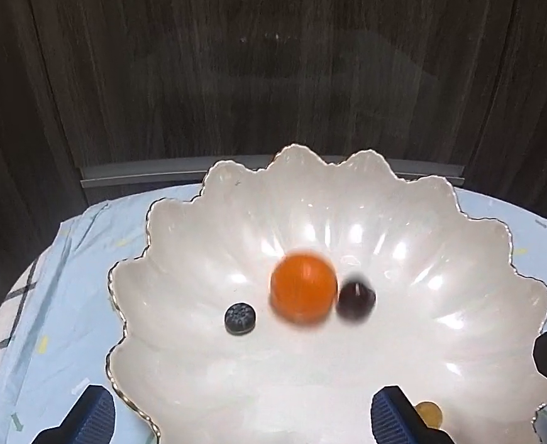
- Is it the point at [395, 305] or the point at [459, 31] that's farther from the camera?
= point at [459, 31]
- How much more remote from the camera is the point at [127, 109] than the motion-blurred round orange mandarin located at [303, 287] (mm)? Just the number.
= 212
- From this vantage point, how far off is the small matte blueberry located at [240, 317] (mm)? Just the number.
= 250
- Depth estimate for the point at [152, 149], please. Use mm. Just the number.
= 502
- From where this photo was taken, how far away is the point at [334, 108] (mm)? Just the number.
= 484
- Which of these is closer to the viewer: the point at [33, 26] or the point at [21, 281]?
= point at [21, 281]
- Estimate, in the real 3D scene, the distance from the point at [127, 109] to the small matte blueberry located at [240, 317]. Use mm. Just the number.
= 340
